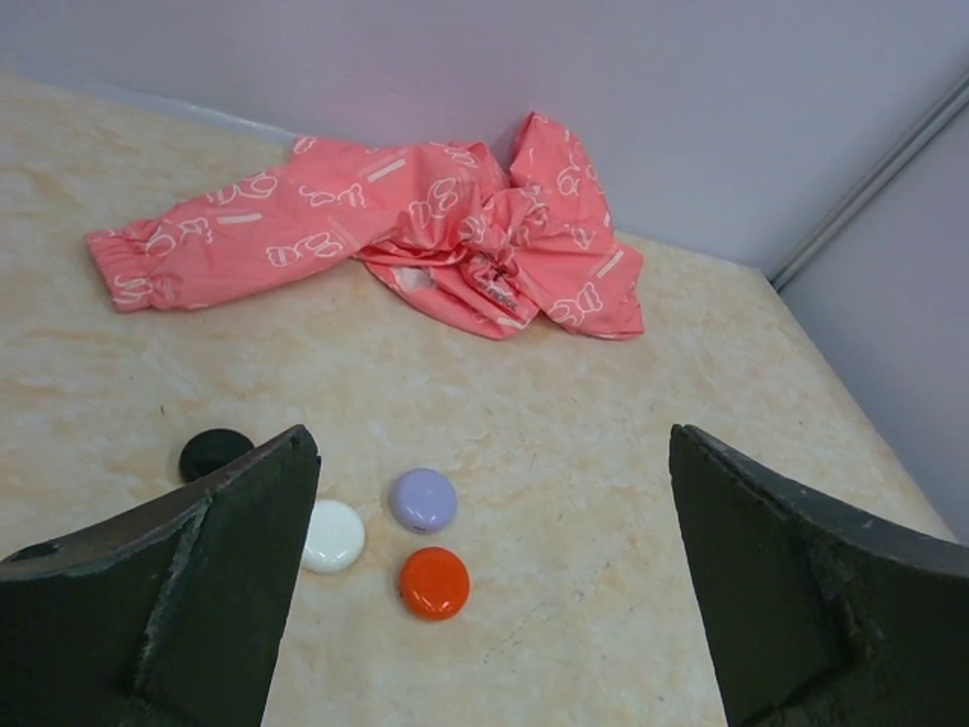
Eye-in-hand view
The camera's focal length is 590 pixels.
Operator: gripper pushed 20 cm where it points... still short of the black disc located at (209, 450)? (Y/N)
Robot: N.
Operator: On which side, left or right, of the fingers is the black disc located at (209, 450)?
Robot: Left.
